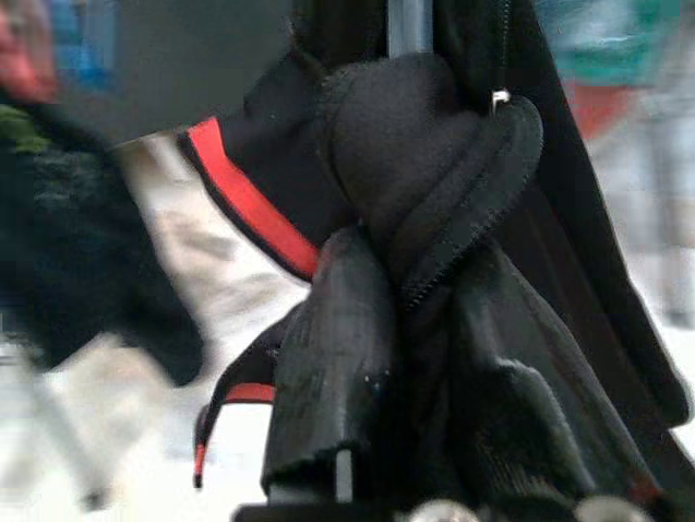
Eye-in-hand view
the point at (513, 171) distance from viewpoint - 0.063 m
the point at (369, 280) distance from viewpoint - 0.063 m
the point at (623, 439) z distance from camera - 0.063 m
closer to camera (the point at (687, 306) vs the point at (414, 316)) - the point at (414, 316)
